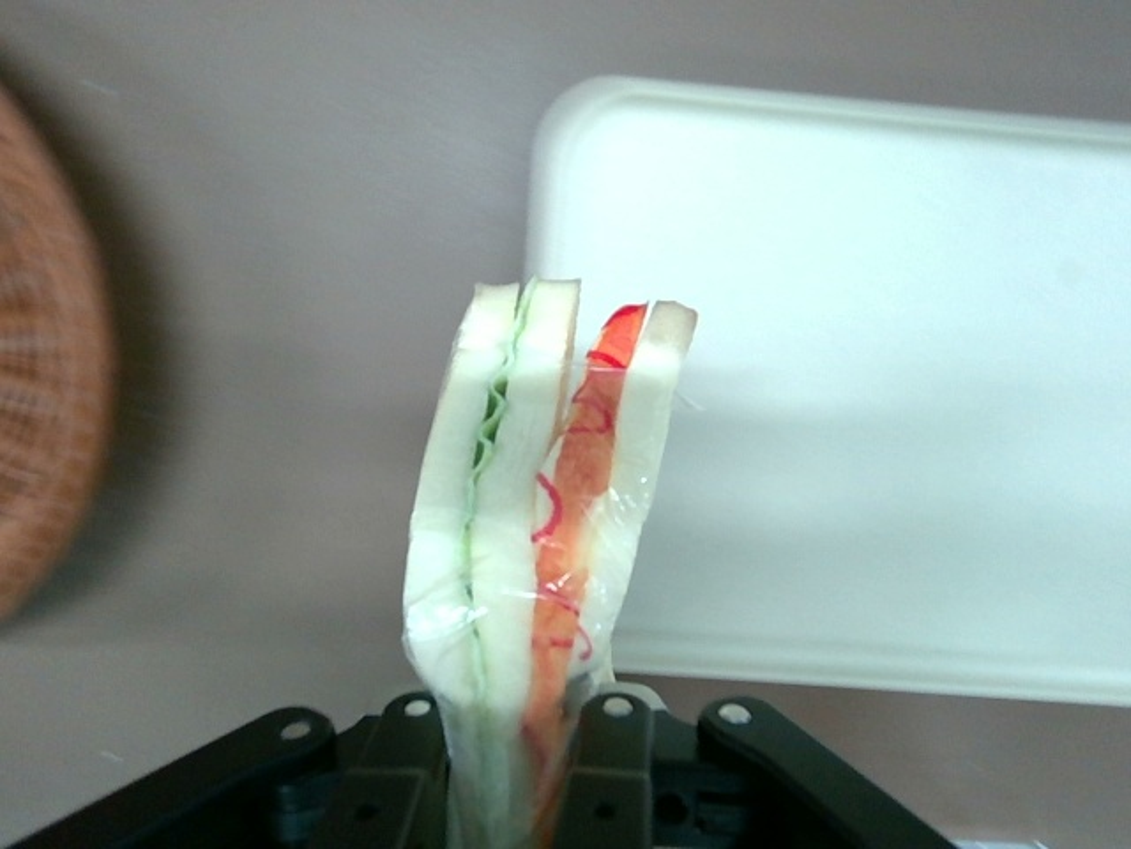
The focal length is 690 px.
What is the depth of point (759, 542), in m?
0.332
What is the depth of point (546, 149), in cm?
29.4
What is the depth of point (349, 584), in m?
0.337
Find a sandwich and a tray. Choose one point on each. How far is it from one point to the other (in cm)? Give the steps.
Sandwich: pixel (539, 533), depth ≈ 11.9 cm
Tray: pixel (884, 354), depth ≈ 31.4 cm
Difference in the image plane ≈ 15.9 cm
Depth difference = 31.4 − 11.9 = 19.5 cm
Total distance = √(difference in the image plane² + depth difference²) = √(15.9² + 19.5²) = 25.2 cm
